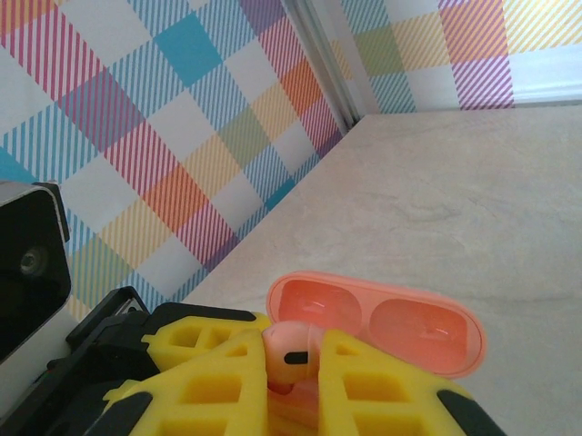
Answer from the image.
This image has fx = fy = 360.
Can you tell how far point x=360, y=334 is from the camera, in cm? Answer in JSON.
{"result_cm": 9.9}
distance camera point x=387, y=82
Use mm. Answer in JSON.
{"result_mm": 695}
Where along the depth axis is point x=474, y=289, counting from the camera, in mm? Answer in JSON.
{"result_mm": 363}
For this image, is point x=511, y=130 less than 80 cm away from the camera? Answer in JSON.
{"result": true}
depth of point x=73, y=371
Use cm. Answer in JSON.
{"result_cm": 11.2}
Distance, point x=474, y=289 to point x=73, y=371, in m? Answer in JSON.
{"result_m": 0.362}
